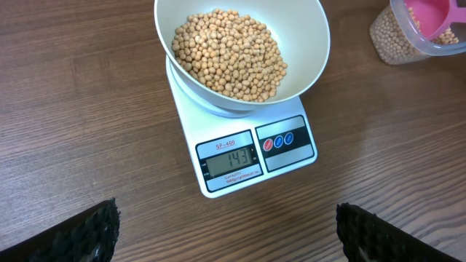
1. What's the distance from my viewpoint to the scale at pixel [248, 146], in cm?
~27.4 centimetres
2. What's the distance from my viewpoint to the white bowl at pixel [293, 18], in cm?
~26.7 centimetres
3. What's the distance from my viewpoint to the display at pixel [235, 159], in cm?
~26.9 centimetres
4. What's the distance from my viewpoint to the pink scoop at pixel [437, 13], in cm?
~31.7 centimetres
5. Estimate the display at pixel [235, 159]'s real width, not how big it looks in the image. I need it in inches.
~0.8 inches
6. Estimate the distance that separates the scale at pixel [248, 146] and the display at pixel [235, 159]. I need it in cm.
~2.2 centimetres
